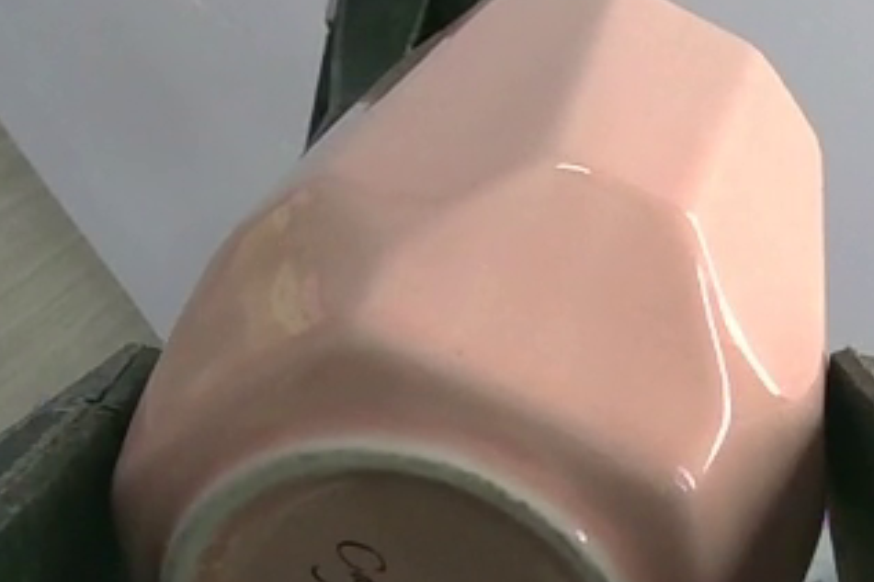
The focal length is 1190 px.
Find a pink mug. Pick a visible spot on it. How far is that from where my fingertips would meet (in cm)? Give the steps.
Where the fingertips would meet: pixel (517, 382), depth: about 14.9 cm
Pink mug: pixel (467, 481), depth: about 9.8 cm
Ahead = object depth - fingertip depth = 9.8 - 14.9 = -5.1 cm
Right of the fingertips: about -0.3 cm
Down from the fingertips: about 0.2 cm
Distance = sqrt(ahead^2 + right^2 + down^2) = sqrt((-5.1)^2 + (-0.3)^2 + 0.2^2) = 5.1 cm
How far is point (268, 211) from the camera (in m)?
0.126
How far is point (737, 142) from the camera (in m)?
0.143
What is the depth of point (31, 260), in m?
0.662
